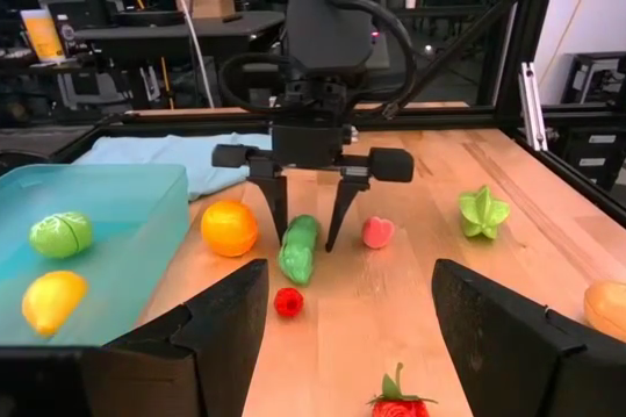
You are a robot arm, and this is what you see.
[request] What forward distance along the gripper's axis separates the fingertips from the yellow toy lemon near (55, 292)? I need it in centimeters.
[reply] 13.8 cm
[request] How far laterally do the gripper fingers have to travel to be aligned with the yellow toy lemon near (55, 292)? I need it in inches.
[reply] left 8.0 in
